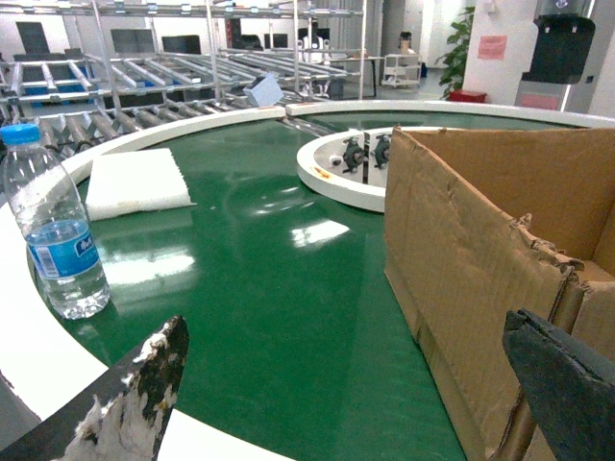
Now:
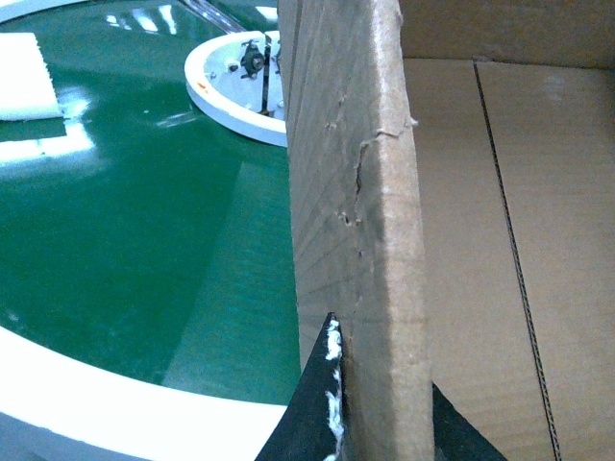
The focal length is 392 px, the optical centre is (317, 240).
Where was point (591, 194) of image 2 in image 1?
out of view
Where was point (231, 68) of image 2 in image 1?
[334, 163]
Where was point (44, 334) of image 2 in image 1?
[179, 406]
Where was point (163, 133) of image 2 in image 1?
[283, 213]
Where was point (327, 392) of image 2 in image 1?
on the gripper
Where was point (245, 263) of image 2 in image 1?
[397, 329]
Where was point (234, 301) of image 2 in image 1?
[395, 370]
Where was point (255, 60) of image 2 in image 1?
[356, 155]
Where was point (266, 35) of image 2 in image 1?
[364, 132]
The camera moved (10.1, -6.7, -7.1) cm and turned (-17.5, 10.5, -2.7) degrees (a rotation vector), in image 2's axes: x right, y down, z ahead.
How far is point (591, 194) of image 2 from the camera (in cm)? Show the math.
In image 1: out of view, so can't triangulate
Estimated depth ≈ 29.9 cm
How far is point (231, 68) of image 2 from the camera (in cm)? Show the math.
In image 1: (334, 163)
Lens distortion: small
With the camera's turn undone = (334, 163) rotated by (17.5, -10.5, 2.7) degrees = (266, 24)
Parallax in y = 24 - 68 = -44 px
Pixels from centre = 24 - 240 = -216 px
Depth = (focal length · move down - pixels from centre · move ahead) / parallax = (392 · (-6.7) - (-216) · (-7.1)) / (-44) = (-2626.4 - 1533.6) / (-44) = -4160 / (-44) = 94.5 cm
